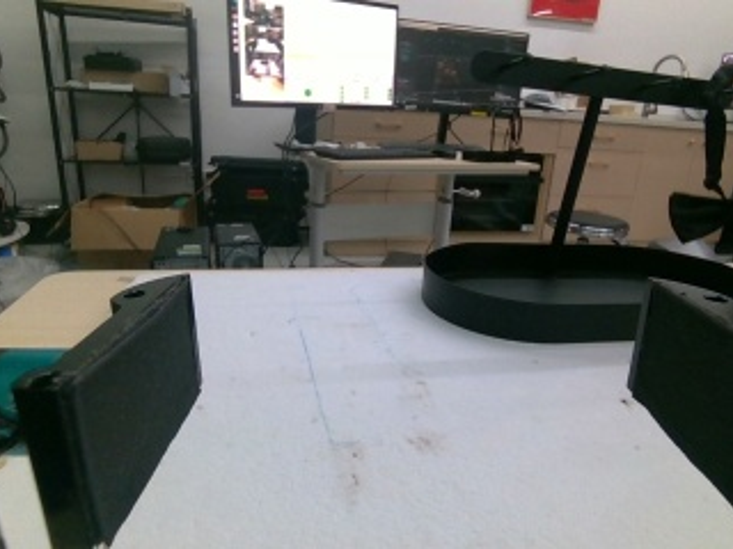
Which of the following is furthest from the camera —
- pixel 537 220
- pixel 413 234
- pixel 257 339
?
pixel 537 220

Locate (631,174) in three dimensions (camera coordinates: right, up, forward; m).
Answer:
(1.558, 0.587, 2.919)

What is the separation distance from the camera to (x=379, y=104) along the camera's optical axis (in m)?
1.848

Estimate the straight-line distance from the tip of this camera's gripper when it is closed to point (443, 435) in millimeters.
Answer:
150

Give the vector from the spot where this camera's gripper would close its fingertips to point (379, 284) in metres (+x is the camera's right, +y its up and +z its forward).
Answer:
(0.002, -0.002, 0.332)

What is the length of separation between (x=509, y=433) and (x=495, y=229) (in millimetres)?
2902

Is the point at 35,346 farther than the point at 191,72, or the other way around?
the point at 191,72

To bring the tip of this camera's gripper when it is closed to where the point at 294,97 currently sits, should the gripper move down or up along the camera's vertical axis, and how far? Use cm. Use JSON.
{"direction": "up", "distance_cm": 61.1}

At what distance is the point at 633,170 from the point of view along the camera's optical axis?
291.1 cm

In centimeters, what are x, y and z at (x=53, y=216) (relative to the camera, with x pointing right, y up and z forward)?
(-170.2, 31.8, 268.6)

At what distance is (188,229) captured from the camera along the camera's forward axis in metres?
1.778

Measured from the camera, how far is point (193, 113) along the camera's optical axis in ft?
9.077

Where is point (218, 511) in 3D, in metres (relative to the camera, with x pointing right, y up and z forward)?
(-0.057, -0.091, 0.189)

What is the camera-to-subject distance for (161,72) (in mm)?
2739

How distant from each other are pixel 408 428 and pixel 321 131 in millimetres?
2549

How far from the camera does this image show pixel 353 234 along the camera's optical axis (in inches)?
80.96

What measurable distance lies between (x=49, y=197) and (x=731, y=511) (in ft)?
11.075

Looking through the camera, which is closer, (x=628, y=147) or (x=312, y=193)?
(x=312, y=193)

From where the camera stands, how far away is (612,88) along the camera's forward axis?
417 mm

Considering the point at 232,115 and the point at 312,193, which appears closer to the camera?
the point at 312,193

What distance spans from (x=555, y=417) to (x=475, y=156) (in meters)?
1.648

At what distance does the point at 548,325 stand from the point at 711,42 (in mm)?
4010

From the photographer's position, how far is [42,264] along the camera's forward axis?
2351 mm

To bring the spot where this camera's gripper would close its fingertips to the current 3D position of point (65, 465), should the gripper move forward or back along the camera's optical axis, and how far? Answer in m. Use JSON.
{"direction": "back", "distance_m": 0.055}

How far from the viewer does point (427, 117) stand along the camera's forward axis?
2.626m

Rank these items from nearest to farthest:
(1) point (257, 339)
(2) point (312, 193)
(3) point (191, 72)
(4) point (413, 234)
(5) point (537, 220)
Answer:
1. (1) point (257, 339)
2. (2) point (312, 193)
3. (4) point (413, 234)
4. (3) point (191, 72)
5. (5) point (537, 220)

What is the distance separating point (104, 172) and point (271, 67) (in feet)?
5.837
